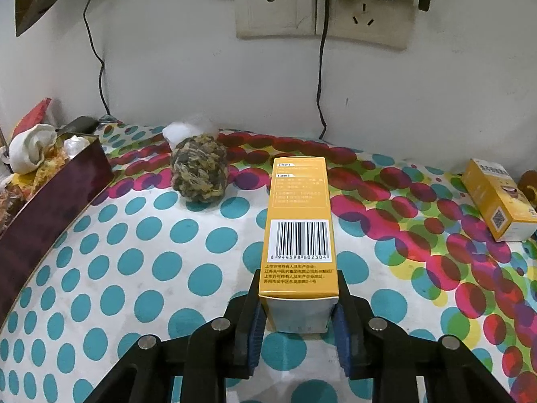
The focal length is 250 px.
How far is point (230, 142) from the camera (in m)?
0.269
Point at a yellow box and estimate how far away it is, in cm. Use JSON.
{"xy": [298, 282], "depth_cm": 8.8}
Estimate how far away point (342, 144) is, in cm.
26.7
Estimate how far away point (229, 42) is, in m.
0.214
